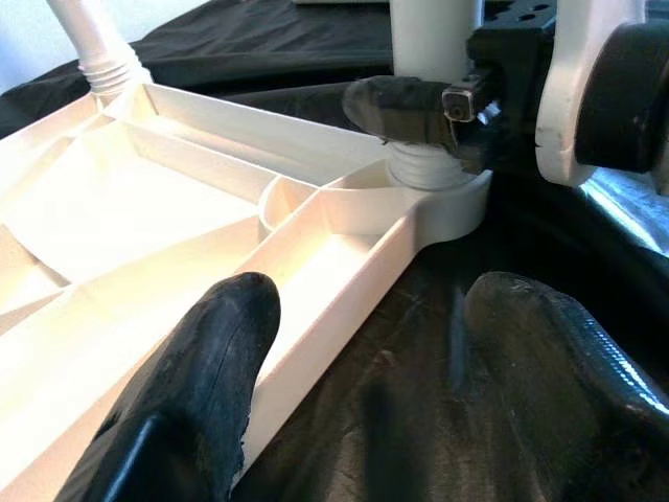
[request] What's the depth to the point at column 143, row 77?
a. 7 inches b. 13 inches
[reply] b
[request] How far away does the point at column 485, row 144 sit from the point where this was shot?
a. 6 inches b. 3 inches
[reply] a
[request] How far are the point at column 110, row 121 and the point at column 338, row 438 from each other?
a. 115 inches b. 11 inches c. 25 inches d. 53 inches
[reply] b
